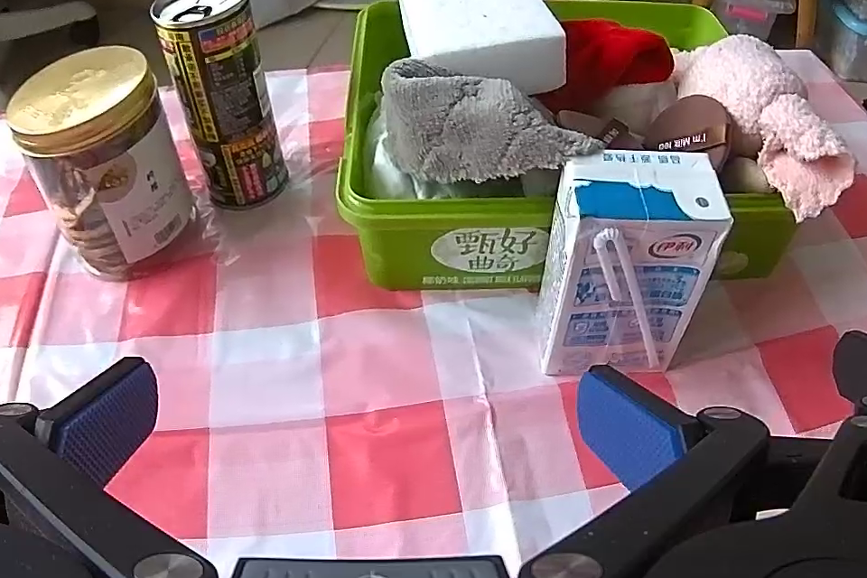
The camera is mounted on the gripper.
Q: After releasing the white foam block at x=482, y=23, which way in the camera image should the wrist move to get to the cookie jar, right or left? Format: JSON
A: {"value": "left"}
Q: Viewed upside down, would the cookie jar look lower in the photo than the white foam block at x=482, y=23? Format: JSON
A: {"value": "no"}
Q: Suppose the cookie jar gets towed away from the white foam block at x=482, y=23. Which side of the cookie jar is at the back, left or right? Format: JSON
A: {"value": "right"}
